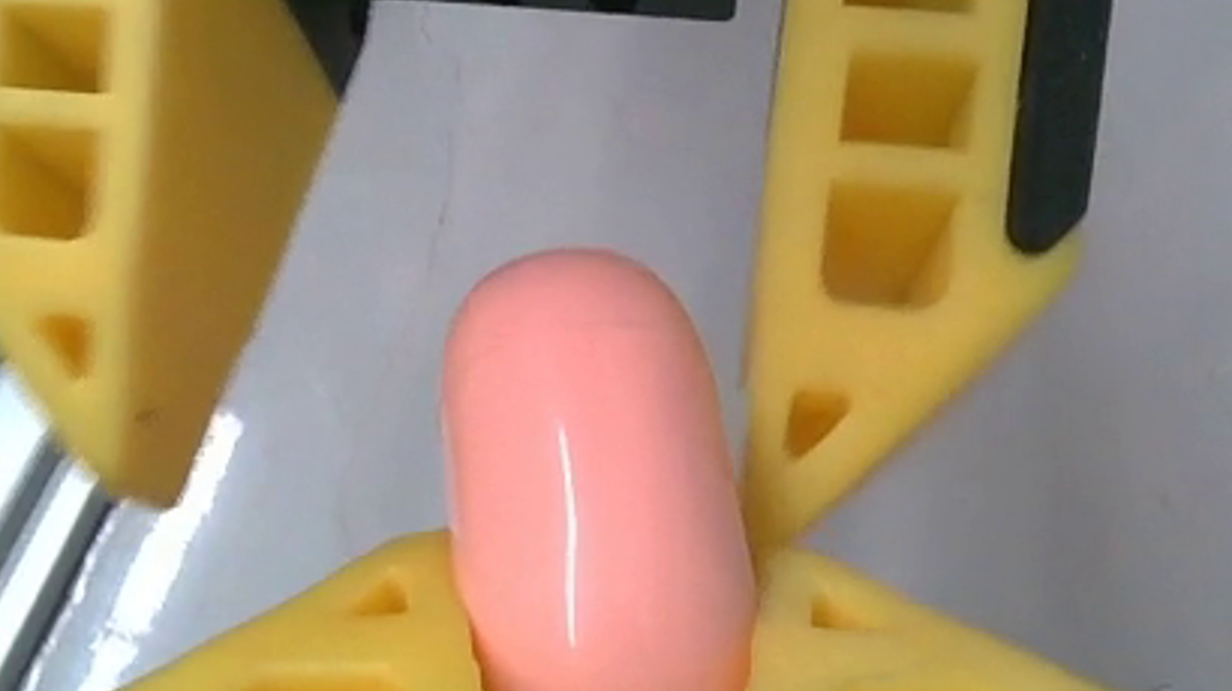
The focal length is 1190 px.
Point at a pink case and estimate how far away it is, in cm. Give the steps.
Position in the image: (584, 467)
Edges: (465, 608), (749, 558)
Size in pixels = √((749 - 465)² + (608 - 558)²) = 288 px
True size ≈ 1.9 cm
Distance from the camera = focal length · true size / size in pixels = 1190 · 1.9 / 288 = 7.9 cm
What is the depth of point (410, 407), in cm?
32.9
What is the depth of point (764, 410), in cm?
9.5
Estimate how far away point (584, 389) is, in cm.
8.0
